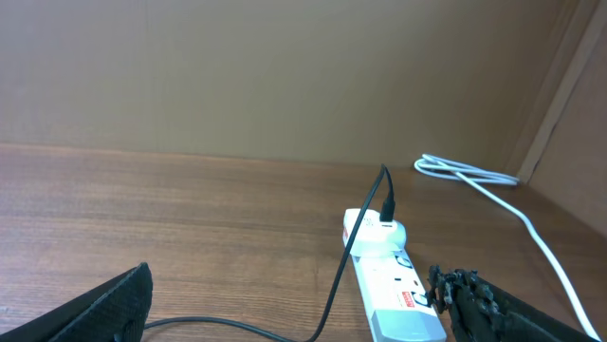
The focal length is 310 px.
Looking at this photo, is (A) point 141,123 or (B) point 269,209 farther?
(A) point 141,123

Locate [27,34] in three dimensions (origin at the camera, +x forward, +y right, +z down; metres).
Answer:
(0.518, -0.464, -0.229)

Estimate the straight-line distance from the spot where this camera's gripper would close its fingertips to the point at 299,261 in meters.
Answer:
0.286

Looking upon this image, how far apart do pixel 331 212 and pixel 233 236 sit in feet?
0.508

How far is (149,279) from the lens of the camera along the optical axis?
9.4cm

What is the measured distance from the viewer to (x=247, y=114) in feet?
1.950

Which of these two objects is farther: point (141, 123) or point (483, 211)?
point (141, 123)

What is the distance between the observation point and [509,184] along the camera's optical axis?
637 mm

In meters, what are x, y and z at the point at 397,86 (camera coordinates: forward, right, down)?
(0.587, 0.186, -0.159)

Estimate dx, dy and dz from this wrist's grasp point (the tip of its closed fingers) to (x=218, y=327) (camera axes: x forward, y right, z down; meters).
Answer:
(0.187, -0.075, 0.110)

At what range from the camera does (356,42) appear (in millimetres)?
550

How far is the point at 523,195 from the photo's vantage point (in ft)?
1.971

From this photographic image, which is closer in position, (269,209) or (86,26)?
(269,209)

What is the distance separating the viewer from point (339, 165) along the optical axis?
2.083 ft

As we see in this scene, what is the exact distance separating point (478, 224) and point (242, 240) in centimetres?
36.9

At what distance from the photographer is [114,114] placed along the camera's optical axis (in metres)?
0.580

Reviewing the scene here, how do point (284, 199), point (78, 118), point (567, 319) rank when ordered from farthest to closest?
point (78, 118), point (284, 199), point (567, 319)

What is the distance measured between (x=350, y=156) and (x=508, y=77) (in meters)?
0.338

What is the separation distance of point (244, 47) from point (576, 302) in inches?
22.99

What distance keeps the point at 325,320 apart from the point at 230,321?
3.57 inches

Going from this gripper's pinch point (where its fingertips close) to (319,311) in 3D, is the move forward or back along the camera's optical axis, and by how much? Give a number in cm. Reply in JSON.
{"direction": "forward", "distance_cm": 21.4}

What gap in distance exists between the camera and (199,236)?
39.4 cm

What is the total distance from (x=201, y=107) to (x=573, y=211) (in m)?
0.714

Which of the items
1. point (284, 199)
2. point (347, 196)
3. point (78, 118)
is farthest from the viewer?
point (78, 118)

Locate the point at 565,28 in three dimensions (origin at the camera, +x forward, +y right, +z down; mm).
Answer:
(556, 483, -258)

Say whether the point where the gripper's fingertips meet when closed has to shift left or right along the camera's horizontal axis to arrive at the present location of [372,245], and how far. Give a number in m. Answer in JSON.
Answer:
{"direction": "right", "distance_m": 0.081}

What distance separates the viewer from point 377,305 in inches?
11.42
